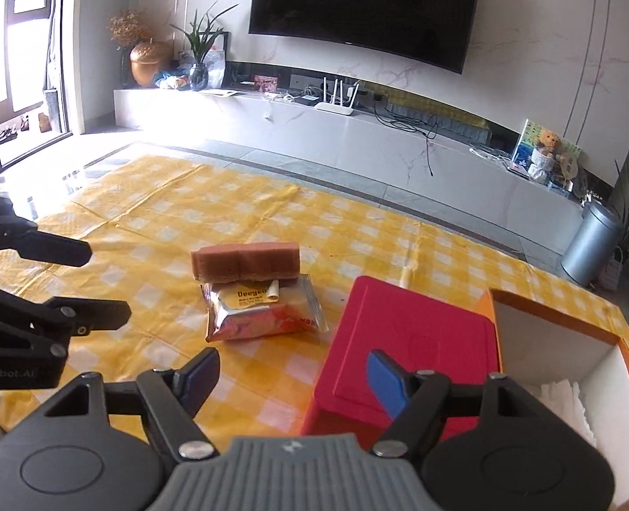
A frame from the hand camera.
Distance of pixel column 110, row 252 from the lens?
39.6 cm
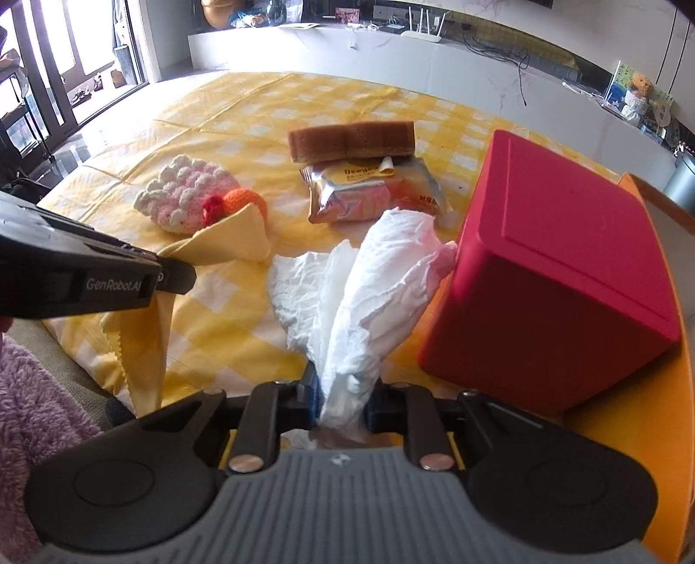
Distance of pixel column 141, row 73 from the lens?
171.9 cm
